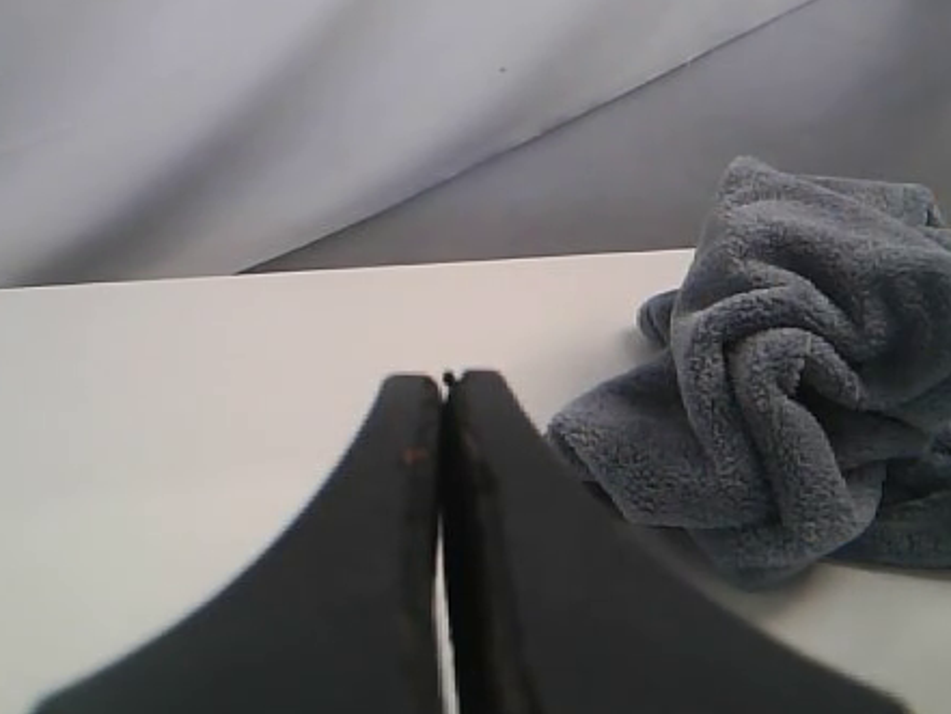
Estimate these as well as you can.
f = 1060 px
1. How far ahead along the tool axis is the towel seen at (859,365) from the TCP in metres? A rough figure will do. Leave out the unit.
0.18
2. how far left-right is the towel relative to the hand
Use metres. A rough figure will do. Leave out the unit. Count right as positive.
+0.12
